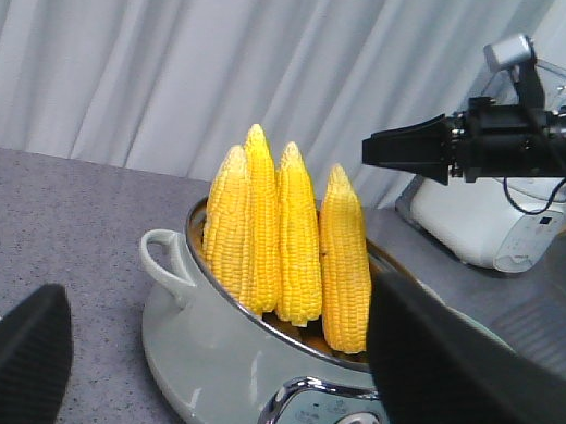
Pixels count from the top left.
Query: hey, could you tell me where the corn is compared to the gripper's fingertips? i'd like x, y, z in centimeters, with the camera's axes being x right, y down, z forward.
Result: (11.9, 1.9, 39.3)
